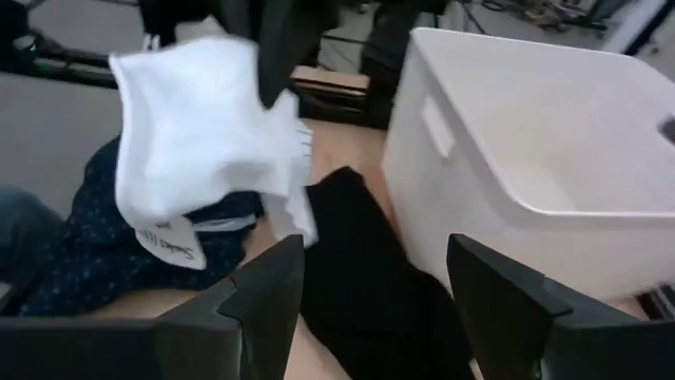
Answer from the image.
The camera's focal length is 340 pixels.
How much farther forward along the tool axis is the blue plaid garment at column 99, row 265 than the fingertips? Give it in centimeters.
18.1cm.
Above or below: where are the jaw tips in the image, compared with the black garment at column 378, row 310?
Above.
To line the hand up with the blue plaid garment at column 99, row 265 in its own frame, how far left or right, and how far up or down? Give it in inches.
Left 9.5in / down 4.8in.
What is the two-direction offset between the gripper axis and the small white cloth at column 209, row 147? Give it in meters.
Left 0.065m / up 0.024m.
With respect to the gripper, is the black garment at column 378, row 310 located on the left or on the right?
Right.
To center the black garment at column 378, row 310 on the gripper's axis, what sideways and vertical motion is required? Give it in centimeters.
Right 2.3cm / down 17.7cm.
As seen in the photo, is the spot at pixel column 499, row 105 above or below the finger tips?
Above.
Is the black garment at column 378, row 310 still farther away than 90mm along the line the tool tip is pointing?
Yes.
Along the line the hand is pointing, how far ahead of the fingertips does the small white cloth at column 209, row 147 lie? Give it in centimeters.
4.1cm.
